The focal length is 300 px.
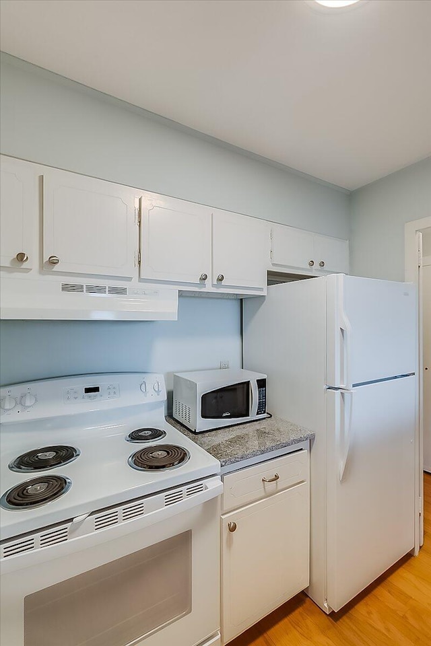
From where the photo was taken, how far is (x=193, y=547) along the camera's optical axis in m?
1.20

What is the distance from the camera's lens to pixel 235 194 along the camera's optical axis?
6.32 ft

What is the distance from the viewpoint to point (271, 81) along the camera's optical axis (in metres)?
1.40

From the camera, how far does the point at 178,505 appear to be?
1109mm

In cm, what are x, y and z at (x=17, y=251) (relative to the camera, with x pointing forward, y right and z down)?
(123, -80, -29)

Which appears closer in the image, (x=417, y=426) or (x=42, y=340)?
(x=42, y=340)

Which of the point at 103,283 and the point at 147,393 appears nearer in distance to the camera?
the point at 103,283

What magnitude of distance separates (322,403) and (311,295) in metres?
0.56

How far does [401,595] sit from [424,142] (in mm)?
2595

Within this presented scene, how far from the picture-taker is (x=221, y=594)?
132 centimetres

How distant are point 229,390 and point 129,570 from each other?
2.94 feet

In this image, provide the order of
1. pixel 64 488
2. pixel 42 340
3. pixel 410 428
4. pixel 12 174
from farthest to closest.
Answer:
pixel 410 428
pixel 42 340
pixel 12 174
pixel 64 488

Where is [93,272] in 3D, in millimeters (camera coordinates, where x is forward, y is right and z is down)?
(1383, -551, -228)

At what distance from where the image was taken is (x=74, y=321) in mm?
1593

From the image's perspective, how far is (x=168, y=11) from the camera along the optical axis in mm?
1087

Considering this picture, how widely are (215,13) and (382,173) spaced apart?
1642 millimetres

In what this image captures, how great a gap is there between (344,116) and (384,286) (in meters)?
0.93

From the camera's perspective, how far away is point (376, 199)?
233 centimetres

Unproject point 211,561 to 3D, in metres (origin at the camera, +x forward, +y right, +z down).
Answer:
(1.25, -0.02, 0.98)

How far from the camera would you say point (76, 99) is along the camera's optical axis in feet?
4.73

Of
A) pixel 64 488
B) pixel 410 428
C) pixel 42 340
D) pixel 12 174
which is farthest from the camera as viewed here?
pixel 410 428

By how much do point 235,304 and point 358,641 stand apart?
6.13ft
